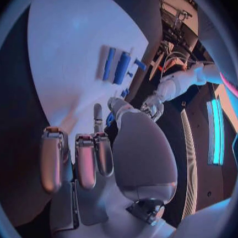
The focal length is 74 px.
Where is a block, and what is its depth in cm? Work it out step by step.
Position in the image: (120, 68)
Opposite edges: (116, 84), (127, 52)
Size in pixels = √((127 − 116)² + (84 − 52)²) = 34 px
Physical size ≈ 6.3 cm
Distance from the camera = focal length × physical size / size in pixels = 74 × 6.3 / 34 = 13.7 cm
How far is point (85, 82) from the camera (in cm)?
11.9
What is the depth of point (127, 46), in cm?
14.6
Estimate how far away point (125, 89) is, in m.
0.324
